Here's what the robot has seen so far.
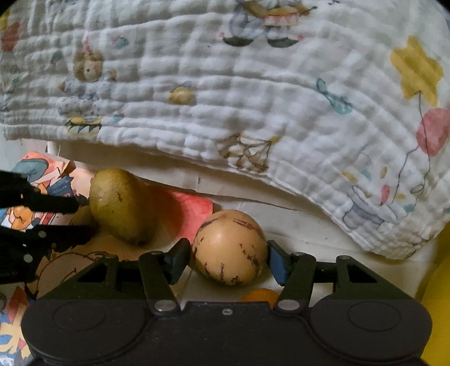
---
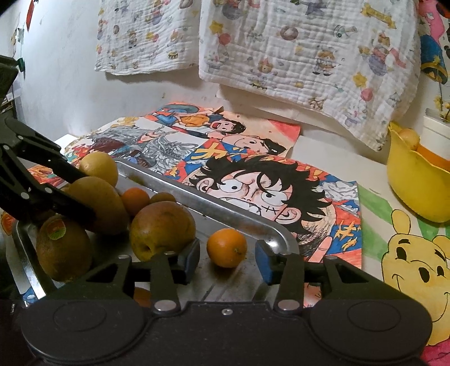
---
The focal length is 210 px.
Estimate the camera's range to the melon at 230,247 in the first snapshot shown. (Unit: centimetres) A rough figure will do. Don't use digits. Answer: eleven centimetres
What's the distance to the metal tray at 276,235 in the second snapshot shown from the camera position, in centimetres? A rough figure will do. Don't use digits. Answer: twenty centimetres
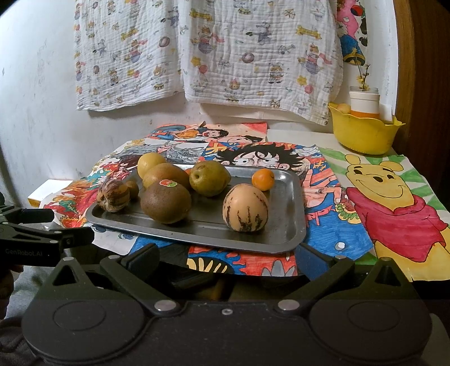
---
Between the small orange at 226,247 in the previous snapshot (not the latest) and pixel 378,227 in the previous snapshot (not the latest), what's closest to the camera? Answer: the small orange at 226,247 in the previous snapshot (not the latest)
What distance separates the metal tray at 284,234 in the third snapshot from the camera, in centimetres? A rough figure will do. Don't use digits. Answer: twenty-three centimetres
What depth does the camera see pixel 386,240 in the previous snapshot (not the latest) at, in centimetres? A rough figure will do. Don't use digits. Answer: twenty centimetres
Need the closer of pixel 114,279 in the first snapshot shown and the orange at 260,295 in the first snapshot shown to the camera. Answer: pixel 114,279 in the first snapshot shown
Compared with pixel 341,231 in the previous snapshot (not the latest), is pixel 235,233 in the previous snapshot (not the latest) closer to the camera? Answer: yep
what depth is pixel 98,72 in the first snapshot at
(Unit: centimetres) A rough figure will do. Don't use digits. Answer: ten centimetres
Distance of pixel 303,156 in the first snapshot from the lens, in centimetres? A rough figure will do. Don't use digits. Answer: eleven centimetres
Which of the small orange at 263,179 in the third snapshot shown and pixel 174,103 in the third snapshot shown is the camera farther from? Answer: pixel 174,103 in the third snapshot shown
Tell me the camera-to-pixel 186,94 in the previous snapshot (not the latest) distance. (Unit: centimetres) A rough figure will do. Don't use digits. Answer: fifty-three centimetres
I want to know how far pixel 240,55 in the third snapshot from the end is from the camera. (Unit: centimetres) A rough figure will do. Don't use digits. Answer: nine centimetres
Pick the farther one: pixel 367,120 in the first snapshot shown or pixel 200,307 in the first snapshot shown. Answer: pixel 367,120 in the first snapshot shown
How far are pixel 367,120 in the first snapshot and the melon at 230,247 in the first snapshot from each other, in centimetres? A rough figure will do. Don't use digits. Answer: ten centimetres
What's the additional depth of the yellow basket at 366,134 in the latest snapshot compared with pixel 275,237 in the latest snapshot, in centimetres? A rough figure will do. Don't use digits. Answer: sixteen centimetres
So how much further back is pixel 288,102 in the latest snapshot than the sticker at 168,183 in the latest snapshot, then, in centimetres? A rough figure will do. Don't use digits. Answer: twenty-nine centimetres
